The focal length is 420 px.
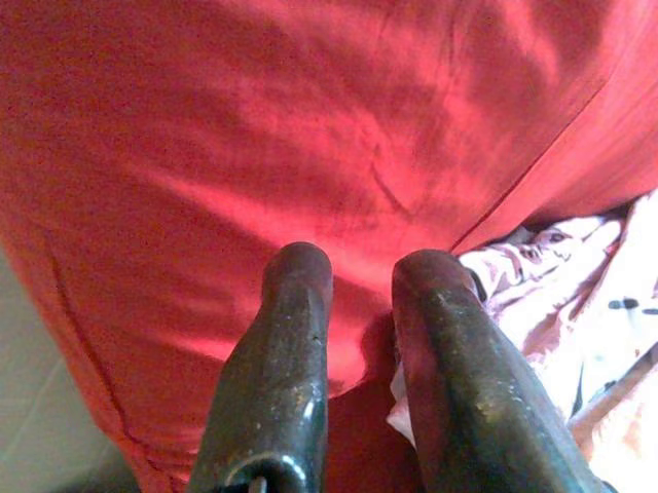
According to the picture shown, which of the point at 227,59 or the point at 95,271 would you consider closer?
the point at 227,59

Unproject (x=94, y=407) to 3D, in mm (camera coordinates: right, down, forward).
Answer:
(-156, 105, 275)

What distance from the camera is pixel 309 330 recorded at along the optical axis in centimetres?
6.7

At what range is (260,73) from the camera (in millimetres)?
135

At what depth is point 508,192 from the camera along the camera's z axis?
25.0cm

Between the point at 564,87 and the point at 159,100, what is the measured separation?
0.175m

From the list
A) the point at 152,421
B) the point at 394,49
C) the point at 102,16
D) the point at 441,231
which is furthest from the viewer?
the point at 152,421

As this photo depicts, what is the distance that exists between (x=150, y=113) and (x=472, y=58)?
0.121 m

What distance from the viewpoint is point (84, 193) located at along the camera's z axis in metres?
0.148

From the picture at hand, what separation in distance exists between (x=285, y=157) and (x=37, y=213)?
94 millimetres

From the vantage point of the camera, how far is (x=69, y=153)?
0.136m

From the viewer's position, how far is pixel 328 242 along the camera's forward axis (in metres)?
0.216

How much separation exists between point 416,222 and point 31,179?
177mm

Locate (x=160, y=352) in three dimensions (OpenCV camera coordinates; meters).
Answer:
(-0.094, 0.058, 0.232)

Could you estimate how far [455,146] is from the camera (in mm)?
195

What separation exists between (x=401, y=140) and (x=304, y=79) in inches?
2.23

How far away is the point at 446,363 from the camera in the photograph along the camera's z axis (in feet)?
0.203

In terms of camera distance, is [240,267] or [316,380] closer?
[316,380]

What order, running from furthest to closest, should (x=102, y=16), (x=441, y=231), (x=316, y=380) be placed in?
(x=441, y=231) → (x=102, y=16) → (x=316, y=380)

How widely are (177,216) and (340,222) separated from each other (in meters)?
0.079

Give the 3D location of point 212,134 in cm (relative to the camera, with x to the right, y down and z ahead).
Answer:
(-4.1, -4.1, 14.5)

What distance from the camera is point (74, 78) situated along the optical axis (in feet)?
0.391

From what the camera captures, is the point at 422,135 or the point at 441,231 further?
the point at 441,231
